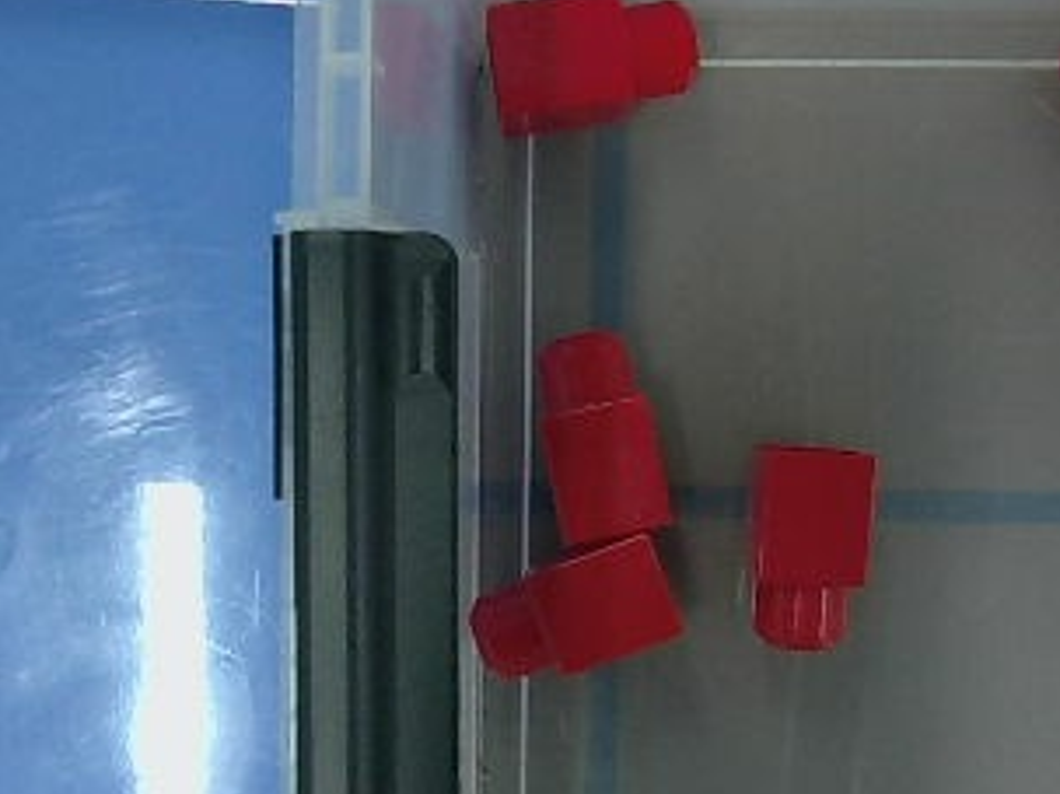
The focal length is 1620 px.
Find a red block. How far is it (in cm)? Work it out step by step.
Position in the image: (813, 501)
Edge pixels: (808, 649), (816, 450)
Size in pixels = √((816 − 808)² + (649 − 450)²) = 199 px
True size ≈ 5.6 cm
Distance = focal length × true size / size in pixels = 1620 × 5.6 / 199 = 45.6 cm
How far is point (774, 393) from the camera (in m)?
0.48
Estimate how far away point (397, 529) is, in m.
0.32
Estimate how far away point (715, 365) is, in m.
0.48
